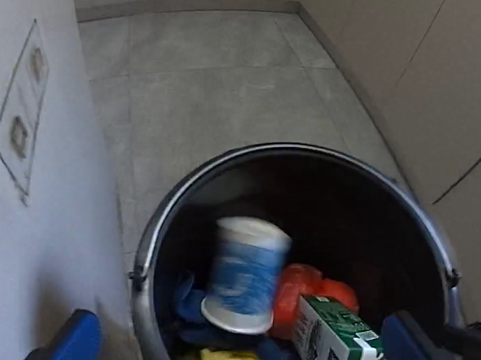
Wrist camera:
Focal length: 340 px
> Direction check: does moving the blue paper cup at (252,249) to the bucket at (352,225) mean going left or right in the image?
right
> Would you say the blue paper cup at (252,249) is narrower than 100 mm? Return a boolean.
true
